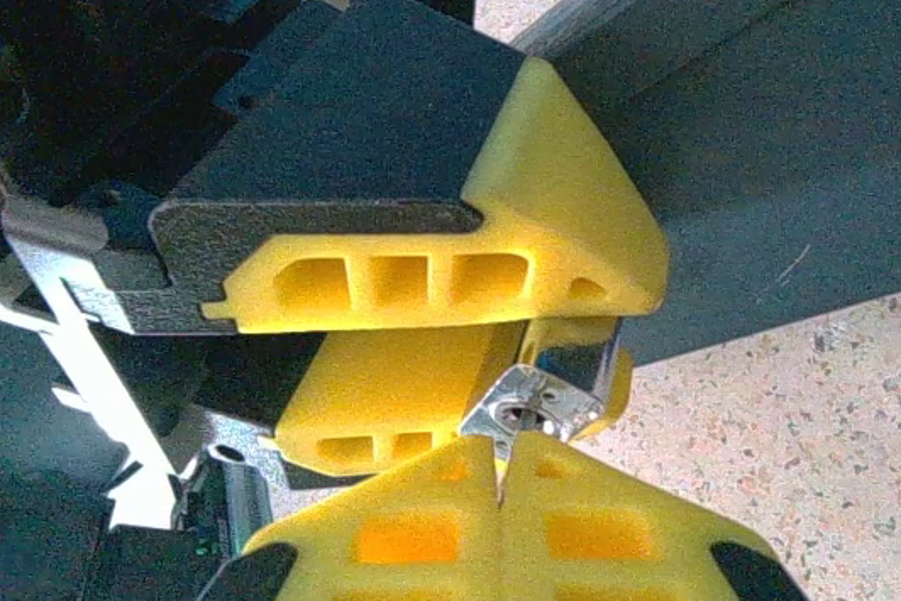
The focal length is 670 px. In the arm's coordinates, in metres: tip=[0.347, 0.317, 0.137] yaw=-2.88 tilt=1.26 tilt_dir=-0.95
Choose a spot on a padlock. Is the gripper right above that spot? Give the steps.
Padlock: at (529, 408)
Where the gripper would land: (877, 571)
Offset right in the picture ≈ 0.001 m
Offset up in the picture ≈ 0.011 m
Picture right, in the arm's axes = (cos(yaw), sin(yaw)) = (cos(-2.88), sin(-2.88)) = (-0.966, -0.259)
Picture up, in the arm's axes = (-sin(yaw), cos(yaw)) = (0.259, -0.966)
Move = offset right * picture right + offset up * picture up = 0.001 * (-0.966, -0.259) + 0.011 * (0.259, -0.966) = (0.002, -0.011) m
Target = tip + move = (0.347, 0.317) + (0.002, -0.011) = (0.349, 0.306) m
Distance to move = sqrt(0.002^2 + (-0.011)^2) = 0.011 m
Lined up (within 0.02 m)? 0.011 < 0.02, so yes
